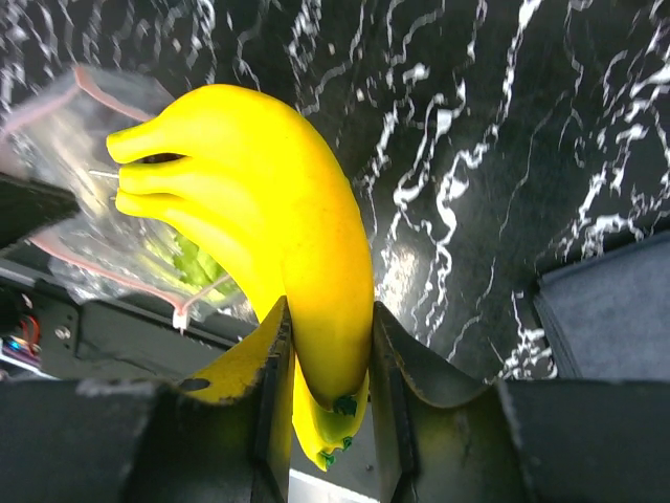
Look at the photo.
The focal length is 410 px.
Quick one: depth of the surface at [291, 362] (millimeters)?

I'd say 101mm.

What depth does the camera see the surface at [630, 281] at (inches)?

Its depth is about 13.5in.

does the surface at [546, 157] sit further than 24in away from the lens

no

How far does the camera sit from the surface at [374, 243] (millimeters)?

That's 407mm.

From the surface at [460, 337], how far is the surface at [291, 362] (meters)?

About 0.344m apart.

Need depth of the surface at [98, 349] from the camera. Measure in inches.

19.6in or so.

